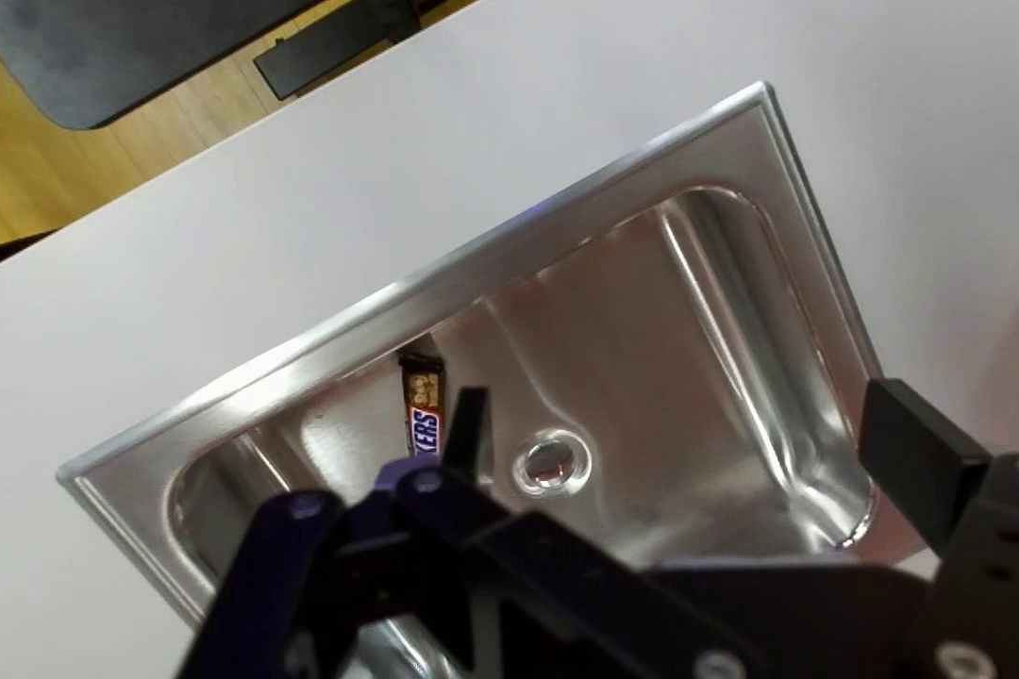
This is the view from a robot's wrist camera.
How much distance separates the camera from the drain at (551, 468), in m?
0.583 metres
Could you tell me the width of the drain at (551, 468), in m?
0.066 metres
